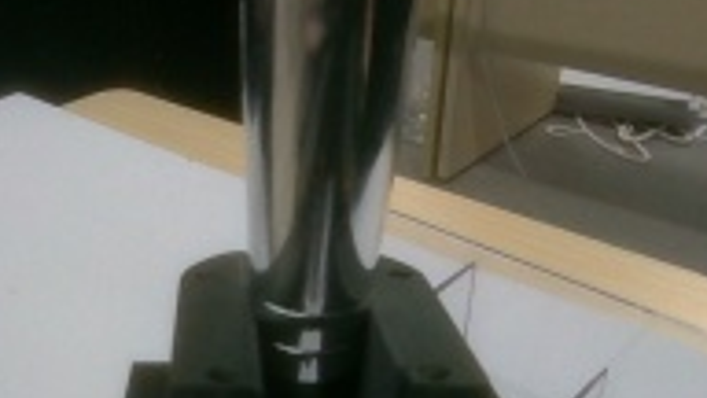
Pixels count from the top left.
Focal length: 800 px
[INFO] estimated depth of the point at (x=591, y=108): 213.2 centimetres
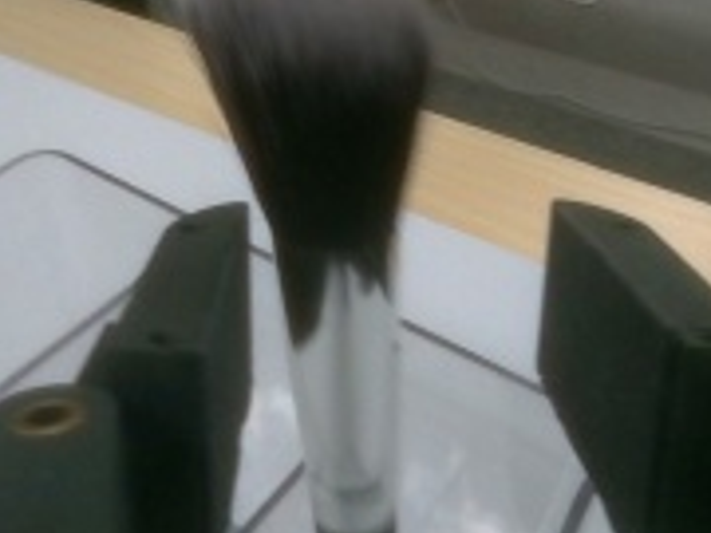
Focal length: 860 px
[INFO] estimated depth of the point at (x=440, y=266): 30.0 centimetres
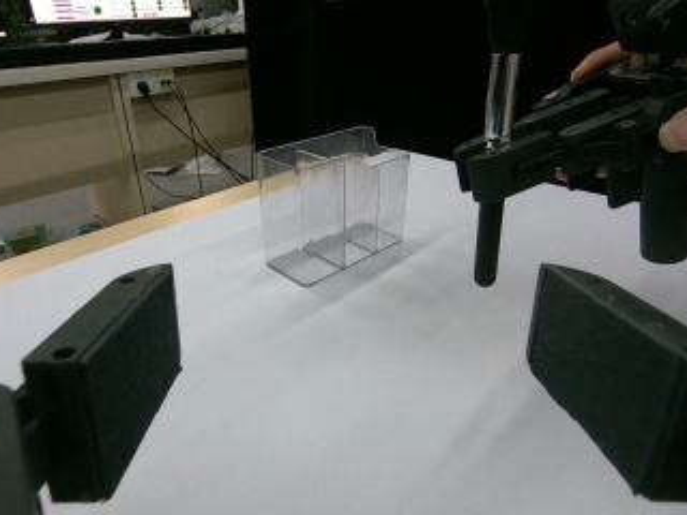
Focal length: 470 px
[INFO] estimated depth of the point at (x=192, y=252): 43.1 centimetres
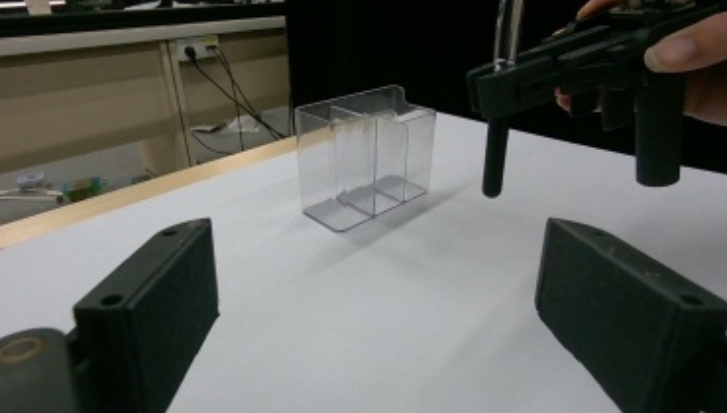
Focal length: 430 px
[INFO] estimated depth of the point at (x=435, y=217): 40.5 centimetres
